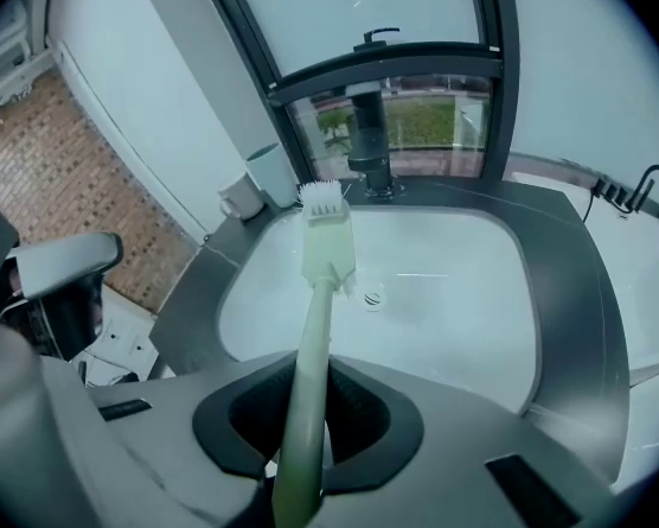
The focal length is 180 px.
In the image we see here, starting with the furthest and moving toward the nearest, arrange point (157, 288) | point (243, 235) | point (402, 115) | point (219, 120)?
point (157, 288) → point (402, 115) → point (219, 120) → point (243, 235)

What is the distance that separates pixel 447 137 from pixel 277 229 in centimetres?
94.2

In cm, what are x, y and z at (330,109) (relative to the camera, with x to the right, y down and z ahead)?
(1.6, -80.0, 75.6)

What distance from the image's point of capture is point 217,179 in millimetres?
846

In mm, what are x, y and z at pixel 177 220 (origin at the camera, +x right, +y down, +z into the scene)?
(-1833, -528, 1700)

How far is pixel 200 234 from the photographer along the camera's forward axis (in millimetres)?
1727

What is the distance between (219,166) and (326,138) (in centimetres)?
61.4

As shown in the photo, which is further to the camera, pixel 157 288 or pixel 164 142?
pixel 157 288

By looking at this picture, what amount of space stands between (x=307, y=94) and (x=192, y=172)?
81.8cm

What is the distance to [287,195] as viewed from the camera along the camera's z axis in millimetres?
407

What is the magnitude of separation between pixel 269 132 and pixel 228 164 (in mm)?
291

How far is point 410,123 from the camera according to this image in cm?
70.8

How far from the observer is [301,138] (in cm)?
93.2

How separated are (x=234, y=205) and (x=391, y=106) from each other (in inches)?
33.51

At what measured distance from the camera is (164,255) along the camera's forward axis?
5.535 feet

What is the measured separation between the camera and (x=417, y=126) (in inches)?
27.77

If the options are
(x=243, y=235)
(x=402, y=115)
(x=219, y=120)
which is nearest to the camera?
(x=243, y=235)

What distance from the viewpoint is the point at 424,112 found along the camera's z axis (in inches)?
25.06

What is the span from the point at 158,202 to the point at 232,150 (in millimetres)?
1779

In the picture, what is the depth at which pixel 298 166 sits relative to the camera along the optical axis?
40.59 inches

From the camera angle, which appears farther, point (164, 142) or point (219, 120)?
point (164, 142)

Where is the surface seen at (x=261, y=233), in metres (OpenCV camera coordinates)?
(-0.160, -0.073, 0.399)

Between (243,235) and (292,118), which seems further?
(292,118)
